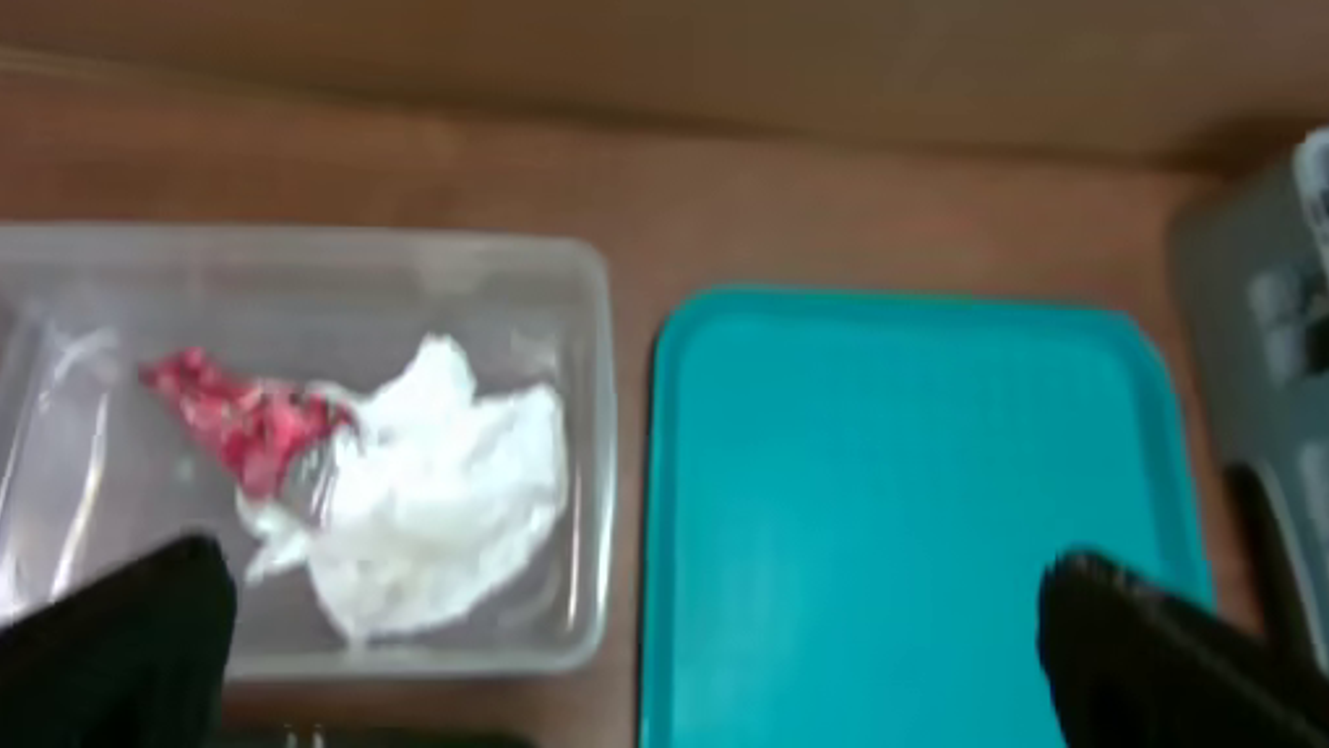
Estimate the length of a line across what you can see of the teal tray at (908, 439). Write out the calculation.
Real size ≈ 30.4 cm
Edges: (647, 518), (1194, 518)
Size in the image = 1194 - 647 = 547 px
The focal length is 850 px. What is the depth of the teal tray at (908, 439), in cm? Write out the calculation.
Distance = focal length * real size / size in the image = 850 * 30.4 / 547 = 47.2 cm
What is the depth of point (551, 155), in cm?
53.4
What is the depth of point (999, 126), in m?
0.54
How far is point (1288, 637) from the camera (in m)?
0.45
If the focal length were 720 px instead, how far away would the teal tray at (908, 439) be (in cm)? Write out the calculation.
Distance = focal length * real size / size in the image = 720 * 30.4 / 547 = 40.0 cm
